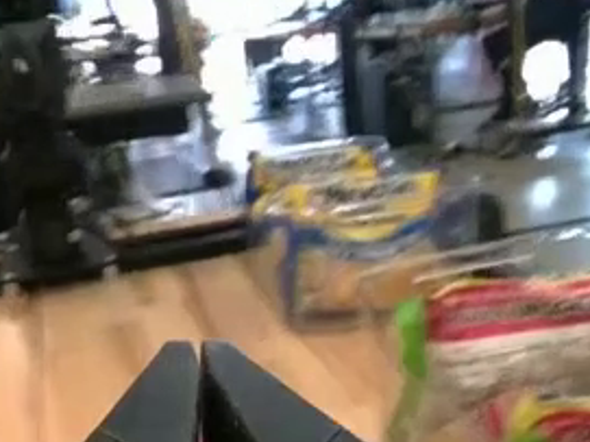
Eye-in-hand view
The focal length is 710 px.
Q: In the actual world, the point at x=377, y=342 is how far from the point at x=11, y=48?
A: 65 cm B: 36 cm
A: B
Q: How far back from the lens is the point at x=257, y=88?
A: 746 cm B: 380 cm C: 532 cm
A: C
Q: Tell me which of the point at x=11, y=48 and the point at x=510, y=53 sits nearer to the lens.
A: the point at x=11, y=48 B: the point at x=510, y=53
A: A
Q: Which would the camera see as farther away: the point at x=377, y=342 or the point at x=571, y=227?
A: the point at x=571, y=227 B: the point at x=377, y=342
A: A
